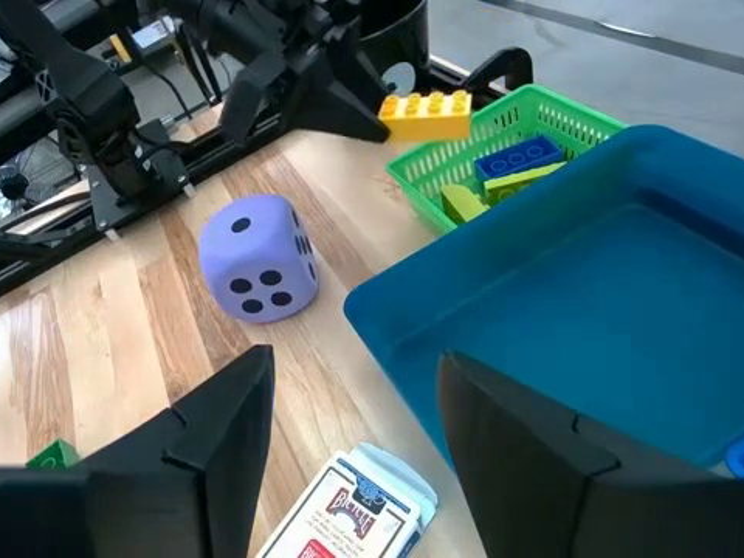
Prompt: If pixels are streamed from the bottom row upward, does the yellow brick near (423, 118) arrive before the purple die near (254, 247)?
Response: No

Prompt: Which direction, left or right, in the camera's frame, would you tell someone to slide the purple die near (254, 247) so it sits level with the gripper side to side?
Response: Right

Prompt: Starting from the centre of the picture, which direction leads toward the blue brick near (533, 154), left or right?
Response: Right

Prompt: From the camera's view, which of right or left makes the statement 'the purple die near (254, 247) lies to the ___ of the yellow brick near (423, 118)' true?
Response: Left

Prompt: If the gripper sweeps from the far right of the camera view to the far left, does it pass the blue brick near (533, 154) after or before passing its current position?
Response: Before

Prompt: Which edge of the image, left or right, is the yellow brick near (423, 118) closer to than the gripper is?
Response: Right

